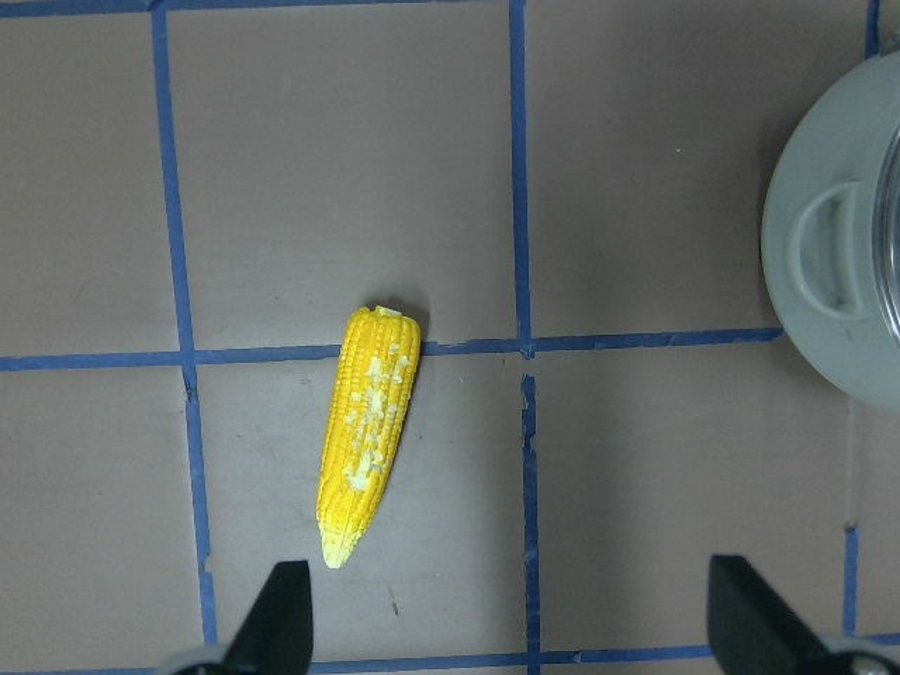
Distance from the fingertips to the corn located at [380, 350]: 10.5 in.
